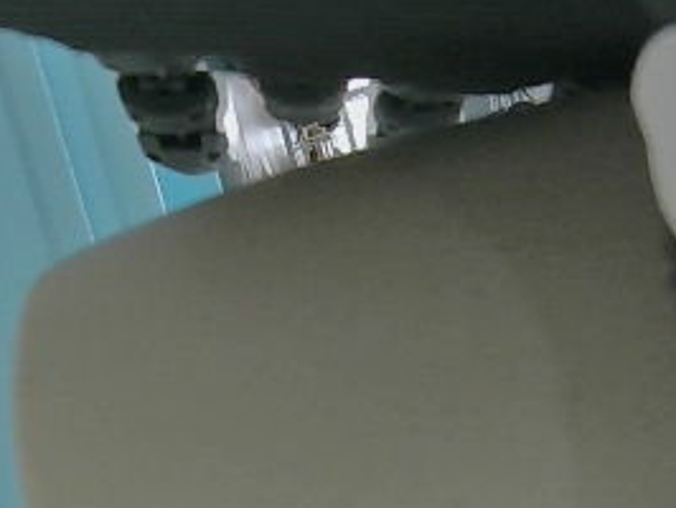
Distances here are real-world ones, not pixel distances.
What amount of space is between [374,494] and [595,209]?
0.033 meters

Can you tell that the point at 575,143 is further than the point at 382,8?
Yes

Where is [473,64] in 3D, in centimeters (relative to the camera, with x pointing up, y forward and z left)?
(1.6, 10.3, -1.2)

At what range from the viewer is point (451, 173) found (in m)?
0.120

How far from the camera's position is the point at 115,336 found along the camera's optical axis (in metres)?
0.126

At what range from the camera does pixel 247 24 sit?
0.096 meters

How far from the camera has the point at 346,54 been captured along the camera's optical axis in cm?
10.1

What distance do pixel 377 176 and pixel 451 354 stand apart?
0.024m

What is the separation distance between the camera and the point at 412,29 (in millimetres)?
98

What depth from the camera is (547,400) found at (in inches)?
4.18

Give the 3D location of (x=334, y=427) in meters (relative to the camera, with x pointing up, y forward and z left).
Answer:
(-0.017, 0.112, 0.000)

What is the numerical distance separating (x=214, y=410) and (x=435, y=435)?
2.3 centimetres

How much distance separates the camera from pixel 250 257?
12.4cm

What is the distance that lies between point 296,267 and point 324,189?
1.1cm

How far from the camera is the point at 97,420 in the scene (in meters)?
0.123

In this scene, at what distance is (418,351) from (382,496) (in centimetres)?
1.4

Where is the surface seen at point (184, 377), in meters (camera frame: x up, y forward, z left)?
(-0.013, 0.120, 0.016)

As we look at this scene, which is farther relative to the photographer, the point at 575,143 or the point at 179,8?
the point at 575,143

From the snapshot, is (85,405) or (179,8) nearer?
(179,8)

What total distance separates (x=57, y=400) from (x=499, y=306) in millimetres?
50

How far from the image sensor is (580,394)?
106 mm
